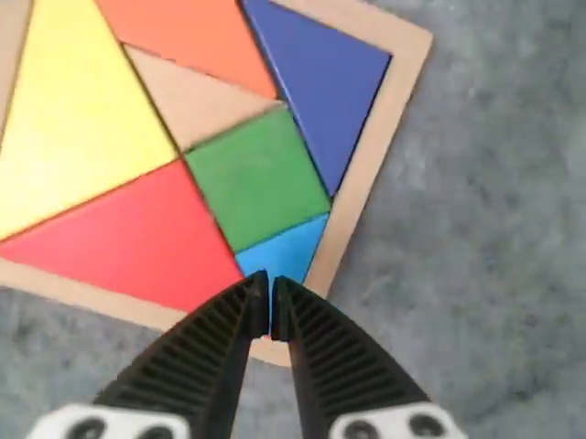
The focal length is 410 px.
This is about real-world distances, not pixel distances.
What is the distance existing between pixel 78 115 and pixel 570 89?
0.562 ft

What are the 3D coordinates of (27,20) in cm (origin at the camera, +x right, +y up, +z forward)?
(-7.9, 5.9, 12.6)

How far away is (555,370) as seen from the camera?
176 millimetres

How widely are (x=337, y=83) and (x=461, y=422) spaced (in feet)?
0.49

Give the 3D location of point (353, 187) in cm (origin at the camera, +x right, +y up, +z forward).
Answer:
(2.3, 1.0, 14.8)

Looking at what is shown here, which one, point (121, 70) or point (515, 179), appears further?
point (515, 179)

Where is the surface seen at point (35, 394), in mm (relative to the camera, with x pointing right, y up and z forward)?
(-99, -70, 163)

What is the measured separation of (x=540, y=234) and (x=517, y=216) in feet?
0.04

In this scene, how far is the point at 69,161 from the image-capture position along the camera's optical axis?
0.444ft

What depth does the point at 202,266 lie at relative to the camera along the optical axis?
14.6cm

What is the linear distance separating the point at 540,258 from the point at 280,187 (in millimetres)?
108

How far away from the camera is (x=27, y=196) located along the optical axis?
0.14 metres

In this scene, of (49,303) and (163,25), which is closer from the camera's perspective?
(163,25)

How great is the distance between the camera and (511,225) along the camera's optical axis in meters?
0.16

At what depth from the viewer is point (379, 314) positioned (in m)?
0.17

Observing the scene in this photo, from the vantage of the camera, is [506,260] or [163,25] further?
[506,260]

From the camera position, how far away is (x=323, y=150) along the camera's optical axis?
14.3 cm

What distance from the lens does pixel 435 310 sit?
0.550ft

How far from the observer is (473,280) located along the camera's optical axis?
0.17m

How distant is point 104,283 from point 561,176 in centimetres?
17.3

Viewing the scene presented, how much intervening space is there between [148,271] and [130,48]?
0.07 meters
